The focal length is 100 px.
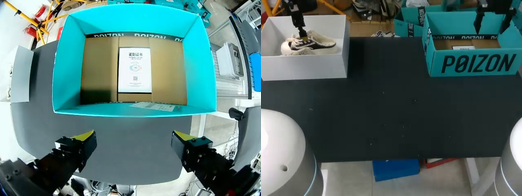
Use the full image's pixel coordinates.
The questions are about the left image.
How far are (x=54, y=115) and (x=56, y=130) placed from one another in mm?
70

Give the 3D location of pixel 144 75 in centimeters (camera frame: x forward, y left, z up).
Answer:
(34.5, -4.7, 7.5)

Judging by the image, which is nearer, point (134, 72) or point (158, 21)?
point (158, 21)

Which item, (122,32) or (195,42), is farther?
(122,32)

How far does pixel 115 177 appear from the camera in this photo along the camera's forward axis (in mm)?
361

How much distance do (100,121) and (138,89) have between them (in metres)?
0.176

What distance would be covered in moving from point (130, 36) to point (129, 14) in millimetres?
107

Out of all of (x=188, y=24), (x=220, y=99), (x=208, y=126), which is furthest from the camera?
(x=208, y=126)

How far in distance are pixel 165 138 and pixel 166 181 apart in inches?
9.92

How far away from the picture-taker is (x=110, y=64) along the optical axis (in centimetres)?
34.7

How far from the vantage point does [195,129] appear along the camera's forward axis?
93.3cm

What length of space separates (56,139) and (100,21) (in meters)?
0.520

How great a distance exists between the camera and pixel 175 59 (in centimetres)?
33.7

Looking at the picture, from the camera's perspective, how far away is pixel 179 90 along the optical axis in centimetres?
33.7

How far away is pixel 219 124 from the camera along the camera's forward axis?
799 mm

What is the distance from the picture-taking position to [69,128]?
36.1 cm

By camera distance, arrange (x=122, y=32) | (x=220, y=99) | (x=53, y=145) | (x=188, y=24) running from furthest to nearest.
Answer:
(x=220, y=99)
(x=53, y=145)
(x=122, y=32)
(x=188, y=24)

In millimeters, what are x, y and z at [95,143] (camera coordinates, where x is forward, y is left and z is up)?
(112, 43, -55)

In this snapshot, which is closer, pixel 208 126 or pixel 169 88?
pixel 169 88

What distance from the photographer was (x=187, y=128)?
346mm

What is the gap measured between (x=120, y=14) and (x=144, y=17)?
7.0 cm

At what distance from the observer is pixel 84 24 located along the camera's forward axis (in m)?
0.255

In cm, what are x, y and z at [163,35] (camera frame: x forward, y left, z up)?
(31.2, -11.8, 22.8)
